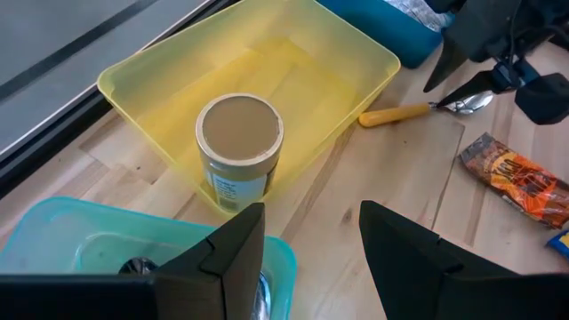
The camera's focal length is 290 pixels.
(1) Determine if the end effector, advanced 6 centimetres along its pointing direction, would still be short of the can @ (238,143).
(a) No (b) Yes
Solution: (b) Yes
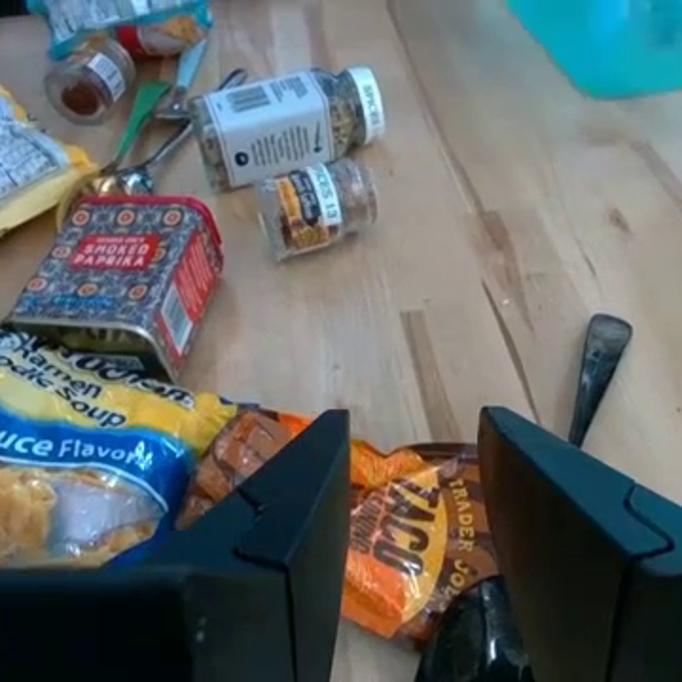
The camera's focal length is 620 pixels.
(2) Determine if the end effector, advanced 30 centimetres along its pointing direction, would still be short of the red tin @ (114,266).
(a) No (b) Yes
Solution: (a) No
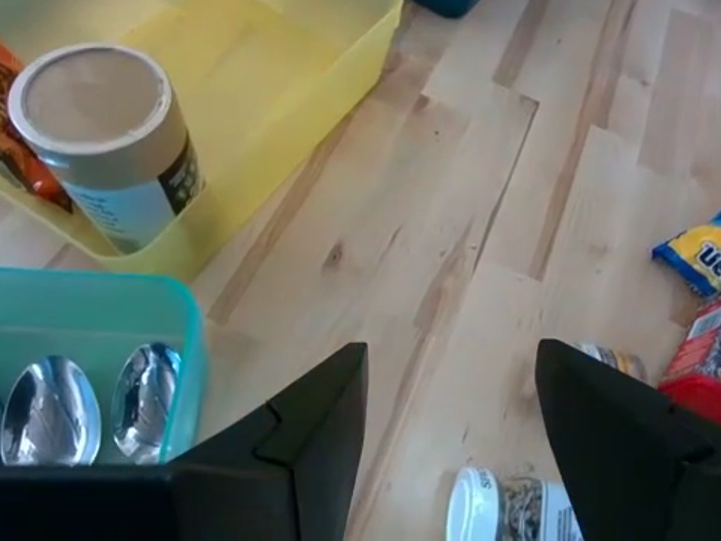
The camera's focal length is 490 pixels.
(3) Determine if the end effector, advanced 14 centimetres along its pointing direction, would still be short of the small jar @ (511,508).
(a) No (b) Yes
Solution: (a) No
